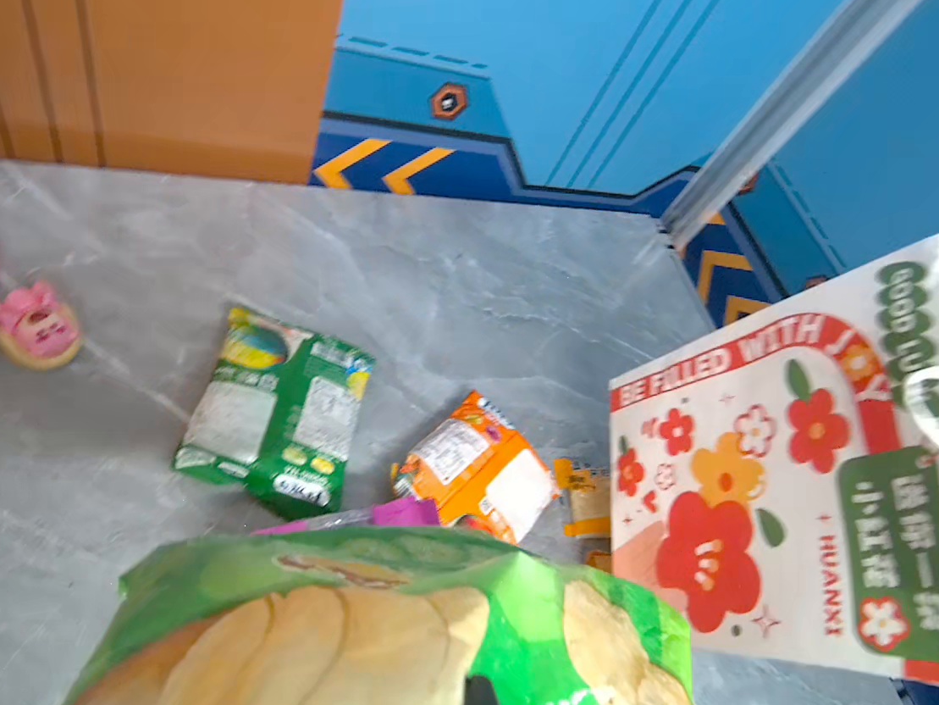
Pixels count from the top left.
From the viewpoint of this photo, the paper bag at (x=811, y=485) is 37.2 centimeters away.
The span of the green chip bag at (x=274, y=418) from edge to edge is 12.0 centimeters.
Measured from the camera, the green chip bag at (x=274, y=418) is 46.6 centimeters away.
